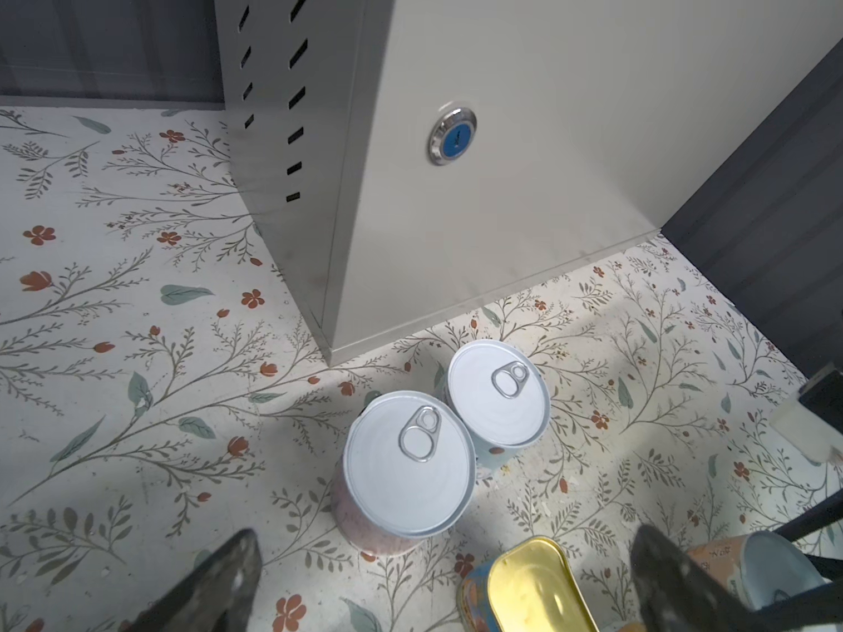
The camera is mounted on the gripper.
1. From the TCP, which is closer: the pink can or the gold-topped tin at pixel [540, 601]?
The pink can.
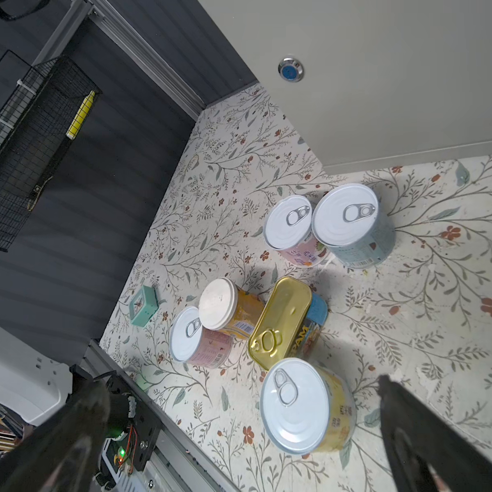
2. From the TCP, which is closer: the yellow tin at pixel [294, 404] or the gold-topped oblong tin at pixel [281, 319]?
The yellow tin.
